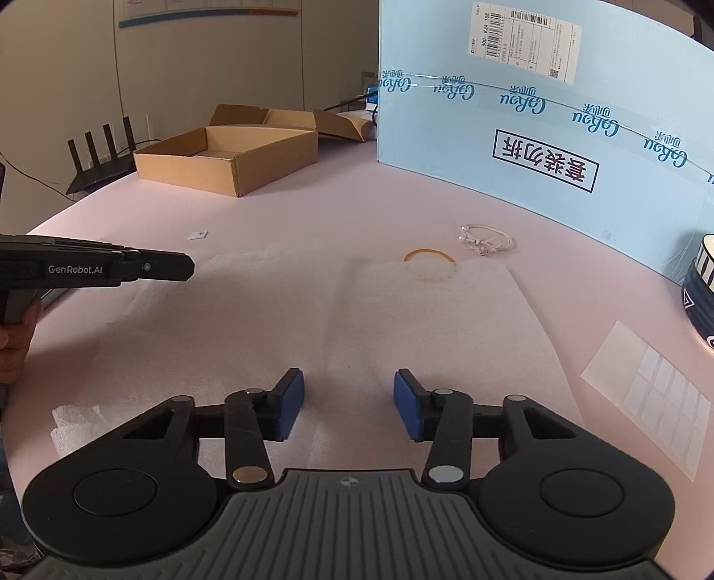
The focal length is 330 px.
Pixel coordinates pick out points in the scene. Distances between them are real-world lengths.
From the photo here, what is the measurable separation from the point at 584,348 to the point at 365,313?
0.154 meters

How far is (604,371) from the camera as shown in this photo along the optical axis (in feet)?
0.543

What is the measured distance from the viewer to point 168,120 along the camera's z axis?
4.290ft

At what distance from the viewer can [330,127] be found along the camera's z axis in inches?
19.10

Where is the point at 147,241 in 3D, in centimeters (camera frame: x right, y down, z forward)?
(-20.4, -5.8, 29.5)

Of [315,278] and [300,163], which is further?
[300,163]

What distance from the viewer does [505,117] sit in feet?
1.019

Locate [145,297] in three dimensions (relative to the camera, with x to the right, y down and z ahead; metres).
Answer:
(-0.155, -0.001, 0.226)

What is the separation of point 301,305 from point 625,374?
0.230 metres

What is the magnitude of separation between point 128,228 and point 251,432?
357 mm

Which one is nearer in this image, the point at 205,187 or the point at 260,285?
the point at 260,285

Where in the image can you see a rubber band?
(429, 255)

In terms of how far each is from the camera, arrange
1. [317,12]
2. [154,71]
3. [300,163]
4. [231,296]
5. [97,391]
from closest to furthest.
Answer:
1. [97,391]
2. [231,296]
3. [300,163]
4. [154,71]
5. [317,12]

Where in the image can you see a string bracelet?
(487,241)

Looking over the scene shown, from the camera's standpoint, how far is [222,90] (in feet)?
4.798

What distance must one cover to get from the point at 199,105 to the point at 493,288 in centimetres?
176.9

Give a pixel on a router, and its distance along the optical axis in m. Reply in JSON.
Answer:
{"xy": [101, 165], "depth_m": 0.987}

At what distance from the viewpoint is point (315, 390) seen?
0.551ft

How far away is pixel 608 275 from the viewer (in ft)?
0.817

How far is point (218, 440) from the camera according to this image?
0.137 metres

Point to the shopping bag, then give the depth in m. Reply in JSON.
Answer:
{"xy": [402, 321], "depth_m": 0.207}
